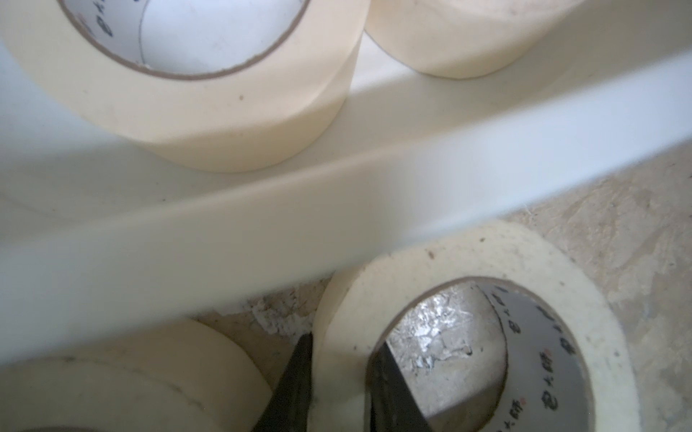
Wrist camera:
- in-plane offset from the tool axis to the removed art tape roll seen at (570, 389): 82 mm right, 5 mm down
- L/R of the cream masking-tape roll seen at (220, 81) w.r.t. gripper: left
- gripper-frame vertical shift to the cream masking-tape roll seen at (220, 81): 88 mm up
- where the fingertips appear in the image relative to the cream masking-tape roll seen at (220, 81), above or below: below
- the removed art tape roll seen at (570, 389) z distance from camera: 88 mm
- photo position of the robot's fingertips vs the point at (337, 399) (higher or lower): higher
